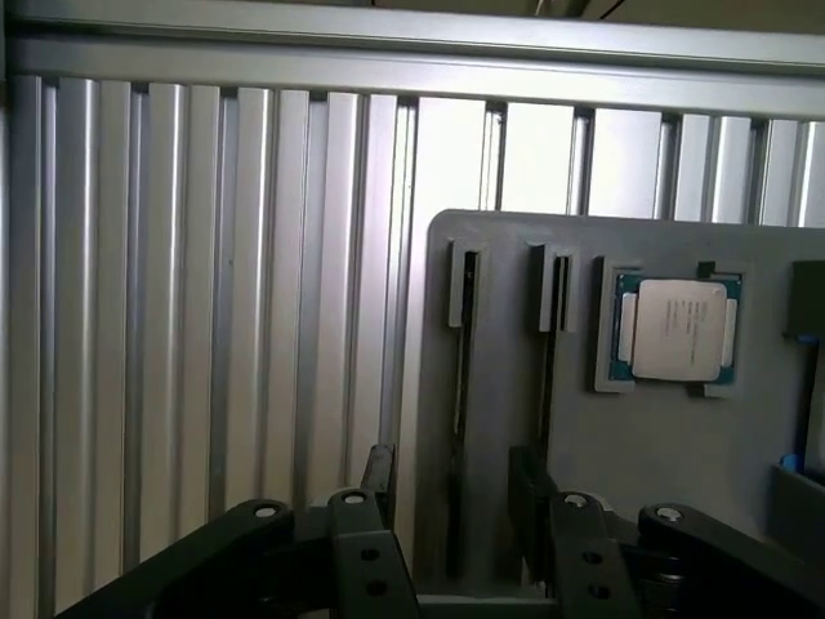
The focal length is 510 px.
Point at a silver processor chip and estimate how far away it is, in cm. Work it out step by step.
Pixel: (679, 312)
Opposite edges: (676, 379), (684, 280)
Apparent size = √((684 - 676)² + (379 - 280)²) = 99 px
Real size ≈ 4.1 cm
Distance = focal length × real size / apparent size = 510 × 4.1 / 99 = 21.1 cm
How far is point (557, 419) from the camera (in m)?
0.23
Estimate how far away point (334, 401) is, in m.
0.23
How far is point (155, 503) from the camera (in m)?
0.23
